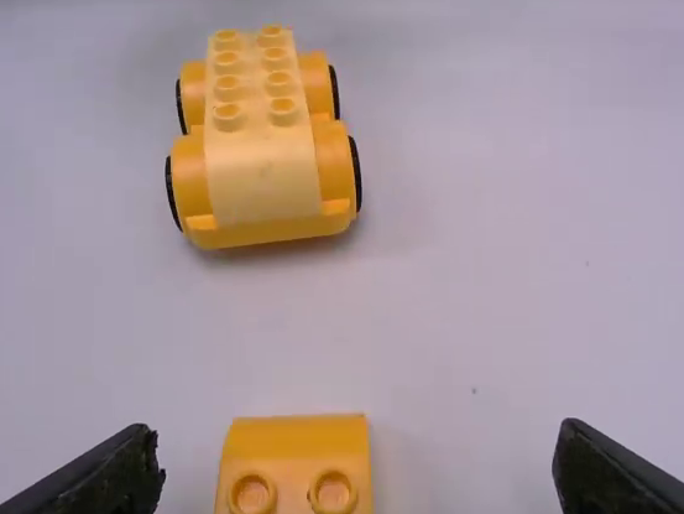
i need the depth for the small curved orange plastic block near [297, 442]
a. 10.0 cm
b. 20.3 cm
a.
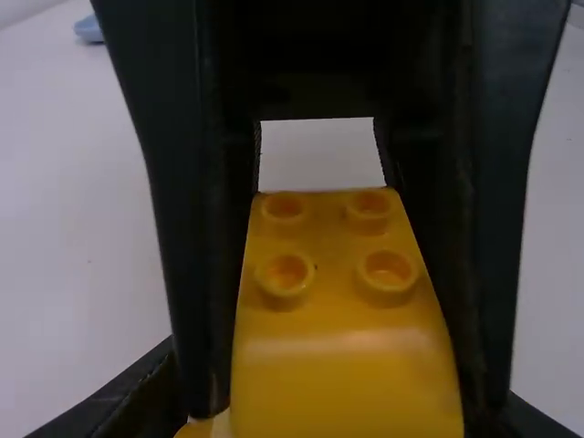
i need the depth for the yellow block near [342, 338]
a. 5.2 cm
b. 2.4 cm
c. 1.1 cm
a.
